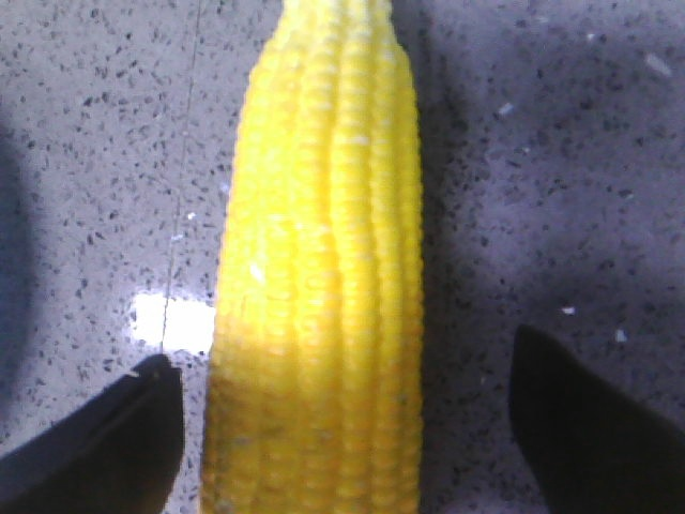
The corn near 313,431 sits 10 centimeters from the camera.
